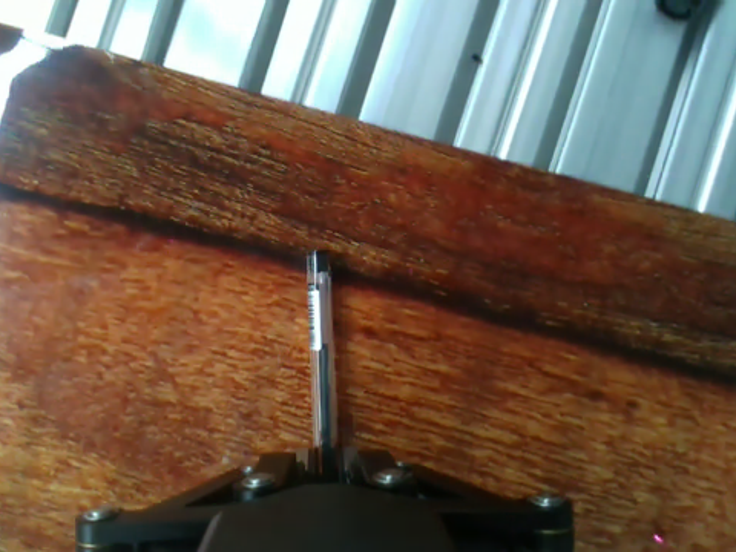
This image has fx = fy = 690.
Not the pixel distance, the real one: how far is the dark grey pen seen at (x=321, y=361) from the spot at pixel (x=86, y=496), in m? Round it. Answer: About 0.10 m apart.
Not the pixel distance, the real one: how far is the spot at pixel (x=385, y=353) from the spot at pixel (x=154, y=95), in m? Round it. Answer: About 0.13 m apart.
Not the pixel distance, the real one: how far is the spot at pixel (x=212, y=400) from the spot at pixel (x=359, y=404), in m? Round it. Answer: About 0.06 m apart.
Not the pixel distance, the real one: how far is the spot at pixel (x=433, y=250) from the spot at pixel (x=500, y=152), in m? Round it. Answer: About 0.05 m apart.
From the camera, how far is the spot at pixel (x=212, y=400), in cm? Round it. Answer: 27 cm from the camera.
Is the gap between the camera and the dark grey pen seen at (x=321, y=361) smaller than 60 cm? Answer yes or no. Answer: Yes.
